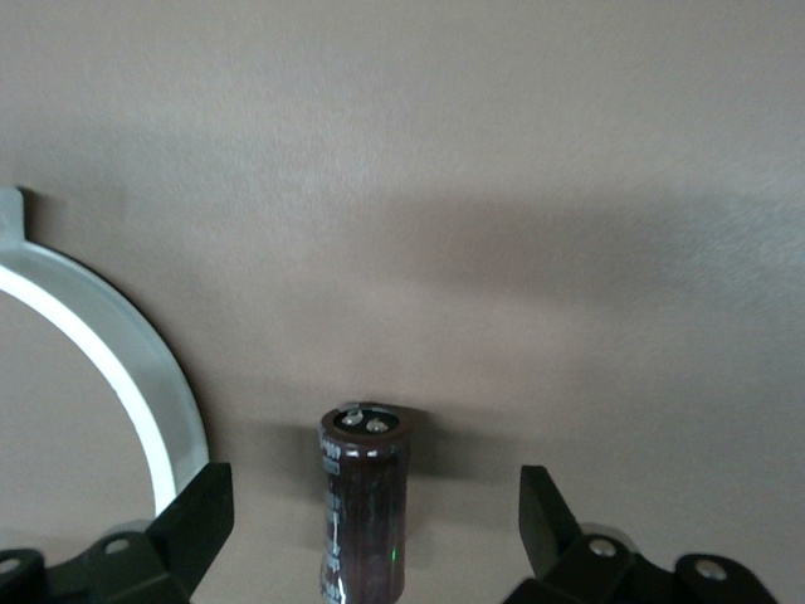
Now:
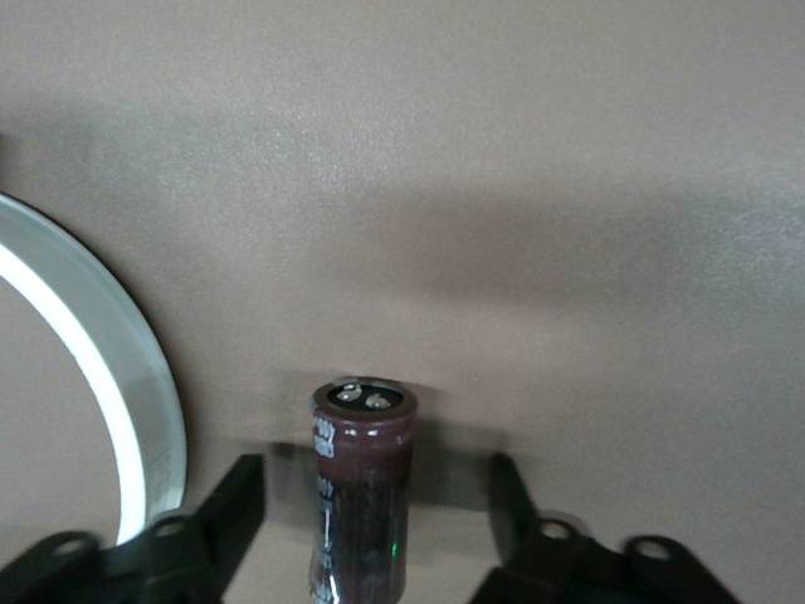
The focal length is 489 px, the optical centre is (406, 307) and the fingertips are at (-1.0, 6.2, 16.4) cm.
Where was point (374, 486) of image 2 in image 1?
[374, 498]
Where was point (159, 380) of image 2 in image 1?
[179, 397]
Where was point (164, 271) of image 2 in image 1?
[179, 296]
